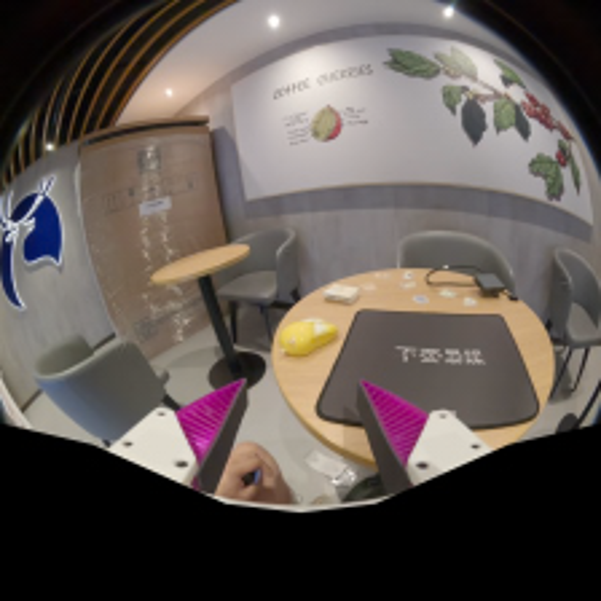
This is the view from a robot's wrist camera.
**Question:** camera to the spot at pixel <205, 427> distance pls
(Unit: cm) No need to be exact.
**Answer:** 9cm

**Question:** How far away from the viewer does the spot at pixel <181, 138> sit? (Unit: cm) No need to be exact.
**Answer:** 142cm

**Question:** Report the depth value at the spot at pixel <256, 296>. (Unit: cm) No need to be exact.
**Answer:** 157cm

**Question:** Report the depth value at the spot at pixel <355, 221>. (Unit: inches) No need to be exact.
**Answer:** 60in

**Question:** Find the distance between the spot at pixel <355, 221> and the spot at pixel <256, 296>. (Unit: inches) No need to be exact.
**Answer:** 33in

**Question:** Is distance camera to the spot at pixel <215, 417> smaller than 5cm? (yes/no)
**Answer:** no

